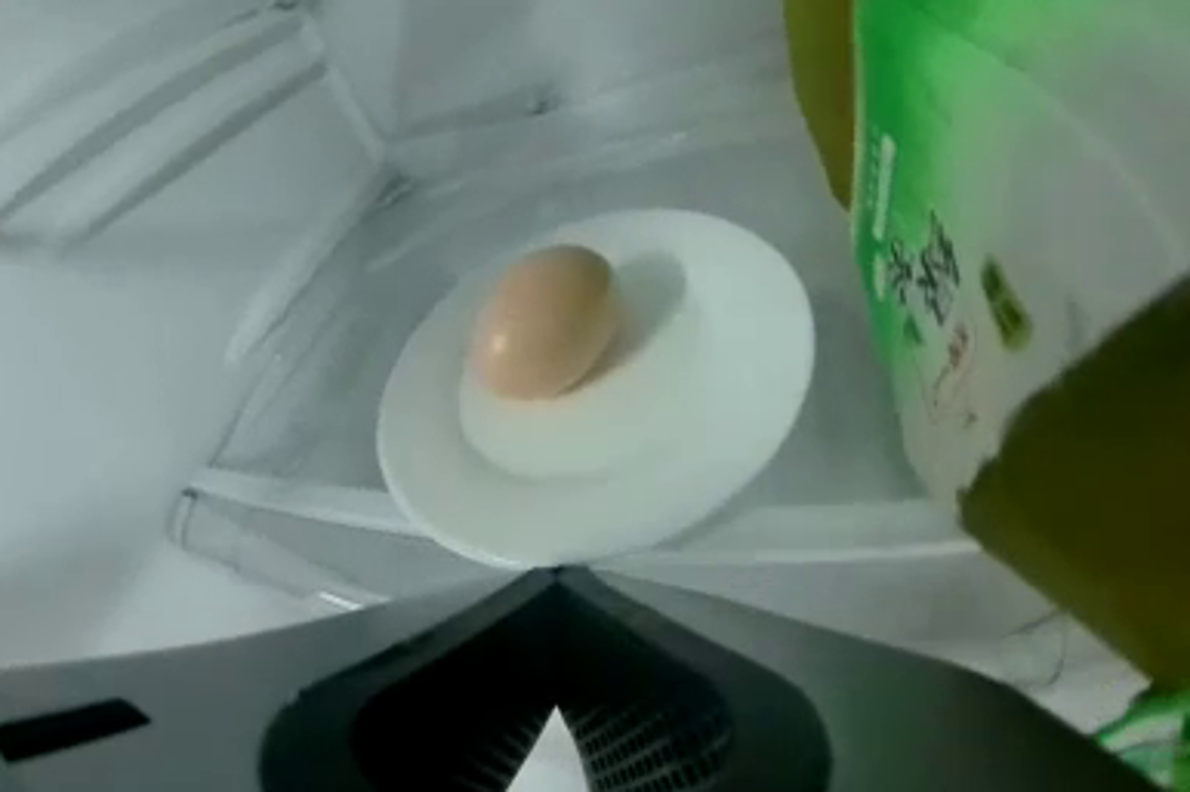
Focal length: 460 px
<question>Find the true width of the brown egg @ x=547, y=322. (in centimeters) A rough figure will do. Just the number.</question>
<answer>4</answer>
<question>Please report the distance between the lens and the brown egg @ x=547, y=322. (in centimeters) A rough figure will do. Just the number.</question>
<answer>14</answer>
